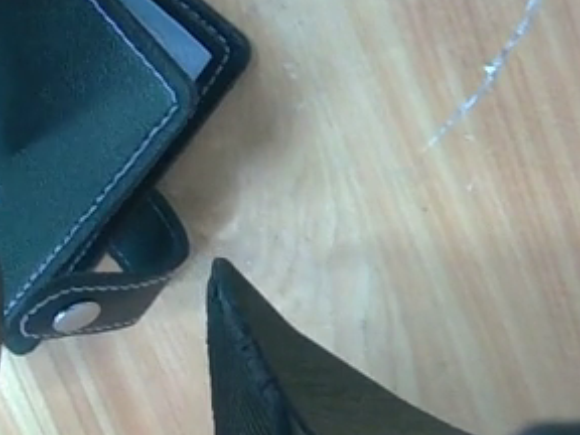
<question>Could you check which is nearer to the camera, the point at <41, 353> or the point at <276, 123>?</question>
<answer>Should be the point at <276, 123>.</answer>
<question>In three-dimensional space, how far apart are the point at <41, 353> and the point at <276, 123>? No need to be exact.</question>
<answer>Somewhere around 9 cm.</answer>
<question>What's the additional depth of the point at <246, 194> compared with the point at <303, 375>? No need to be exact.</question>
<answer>The point at <246, 194> is 9 cm farther back.</answer>
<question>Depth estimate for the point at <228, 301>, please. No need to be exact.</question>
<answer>Somewhere near 12 cm.</answer>
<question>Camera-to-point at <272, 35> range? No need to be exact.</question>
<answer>I'd estimate 18 cm.</answer>
